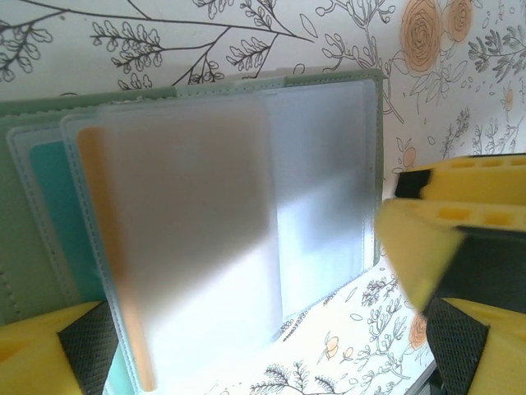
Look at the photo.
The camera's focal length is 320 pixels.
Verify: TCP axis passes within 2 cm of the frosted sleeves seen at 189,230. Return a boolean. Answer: False
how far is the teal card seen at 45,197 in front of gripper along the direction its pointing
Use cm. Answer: About 0.6 cm, forward only.
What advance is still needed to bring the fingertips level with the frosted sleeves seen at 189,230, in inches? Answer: Looks like 0.7 in.
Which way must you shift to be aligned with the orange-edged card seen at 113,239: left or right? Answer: Should be left.
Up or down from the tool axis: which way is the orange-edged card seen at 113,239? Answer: In the gripper frame, pointing straight at the orange-edged card seen at 113,239 requires the gripper to move up.
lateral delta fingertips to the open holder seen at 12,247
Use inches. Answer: Roughly 2.7 in left for the open holder seen at 12,247.
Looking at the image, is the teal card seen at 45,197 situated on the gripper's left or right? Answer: That's left.
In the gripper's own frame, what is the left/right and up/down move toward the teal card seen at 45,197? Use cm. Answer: The in-plane displacement from the gripper axis to the teal card seen at 45,197 amounts to 6.0 cm left and 3.5 cm up.
